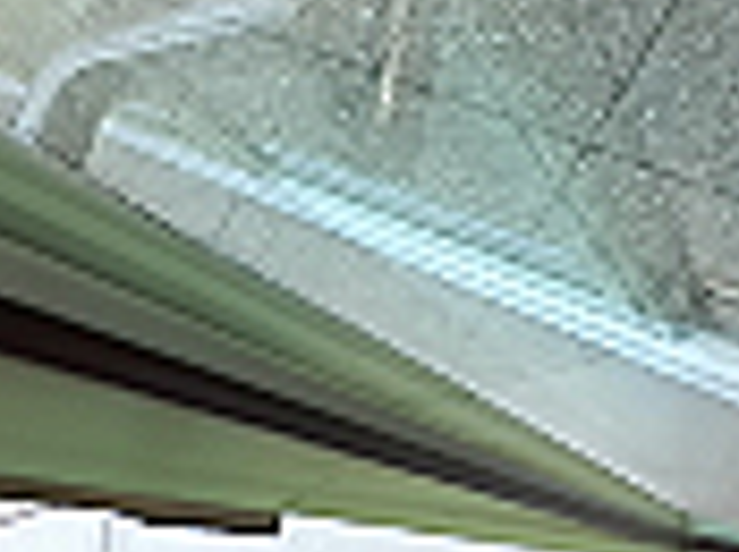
Estimate depth: the spot at pixel (4, 199). I need it in cm. Just the number.
16.1
Is the spot at pixel (21, 369) in excess of 9 centimeters from the lens? Return a boolean.
true
Can you see whether the spot at pixel (182, 454) or the spot at pixel (692, 539) is farther from the camera?
spot at pixel (692, 539)
From this vantage point, how far off is the spot at pixel (89, 496), in cm? Just the number.
18.6
The spot at pixel (123, 250) and the spot at pixel (692, 539): distance, in cm? Just the number.
114.4
Compute the depth of the spot at pixel (123, 250) in camera coordinates. I need it in cm. Just the number.
19.0
Please tell me the depth of the spot at pixel (131, 403) as seen from the camera. I need it in cm. Just the number.
18.7
